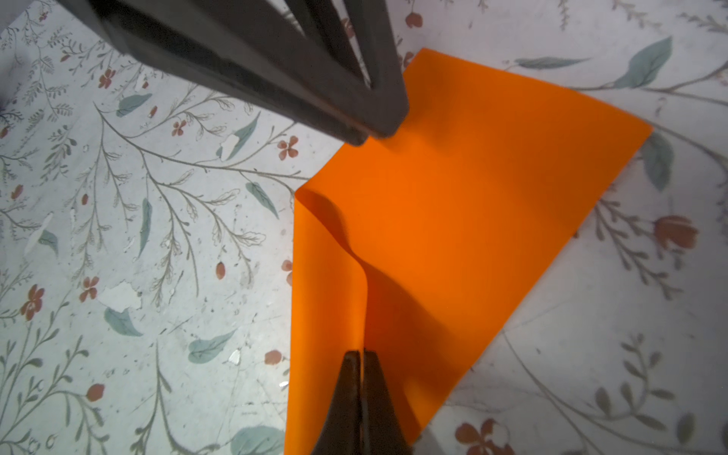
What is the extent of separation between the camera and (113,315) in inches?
5.44

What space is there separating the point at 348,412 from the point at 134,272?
14.8cm

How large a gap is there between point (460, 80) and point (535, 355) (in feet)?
0.368

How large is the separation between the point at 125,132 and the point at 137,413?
0.168 m

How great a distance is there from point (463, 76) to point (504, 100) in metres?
0.023

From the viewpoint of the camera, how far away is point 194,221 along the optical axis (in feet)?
0.465

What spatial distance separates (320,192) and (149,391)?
120mm

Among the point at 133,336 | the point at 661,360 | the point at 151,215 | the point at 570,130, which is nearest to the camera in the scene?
the point at 661,360

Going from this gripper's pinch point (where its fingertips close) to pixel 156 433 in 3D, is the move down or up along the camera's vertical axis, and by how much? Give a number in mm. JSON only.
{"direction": "down", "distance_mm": 38}

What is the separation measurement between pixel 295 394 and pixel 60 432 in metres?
0.129

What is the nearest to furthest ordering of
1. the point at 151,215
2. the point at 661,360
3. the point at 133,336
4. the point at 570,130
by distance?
the point at 661,360 < the point at 570,130 < the point at 133,336 < the point at 151,215

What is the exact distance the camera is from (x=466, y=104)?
0.117m

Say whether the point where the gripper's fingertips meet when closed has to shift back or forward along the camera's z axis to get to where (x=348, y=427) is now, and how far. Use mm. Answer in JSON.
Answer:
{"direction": "back", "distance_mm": 33}

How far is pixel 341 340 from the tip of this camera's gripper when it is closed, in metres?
0.012

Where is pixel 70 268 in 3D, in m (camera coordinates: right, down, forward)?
(-0.180, 0.027, 0.156)

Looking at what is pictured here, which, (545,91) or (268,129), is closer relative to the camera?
(545,91)

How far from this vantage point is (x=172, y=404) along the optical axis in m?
0.115

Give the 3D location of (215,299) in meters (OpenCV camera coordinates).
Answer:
(-0.072, 0.036, 0.125)

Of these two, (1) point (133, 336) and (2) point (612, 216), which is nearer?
(2) point (612, 216)

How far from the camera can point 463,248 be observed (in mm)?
100

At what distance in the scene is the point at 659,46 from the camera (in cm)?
10.5

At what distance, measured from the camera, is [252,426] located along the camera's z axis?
104 millimetres

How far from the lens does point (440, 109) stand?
120 mm

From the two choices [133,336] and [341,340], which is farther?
[133,336]

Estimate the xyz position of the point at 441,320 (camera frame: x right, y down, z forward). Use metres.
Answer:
(0.030, 0.035, 0.096)

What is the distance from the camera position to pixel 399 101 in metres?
0.085

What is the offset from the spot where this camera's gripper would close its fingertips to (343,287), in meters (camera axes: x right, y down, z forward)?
(-0.007, -0.024, 0.014)
